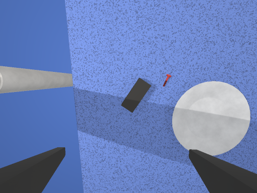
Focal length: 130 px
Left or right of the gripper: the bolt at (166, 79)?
Right
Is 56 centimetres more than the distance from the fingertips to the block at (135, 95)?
Yes
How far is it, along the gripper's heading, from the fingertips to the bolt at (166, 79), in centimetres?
29.6 centimetres
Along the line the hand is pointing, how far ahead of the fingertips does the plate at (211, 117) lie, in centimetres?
30.2 centimetres
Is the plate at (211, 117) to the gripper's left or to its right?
Right
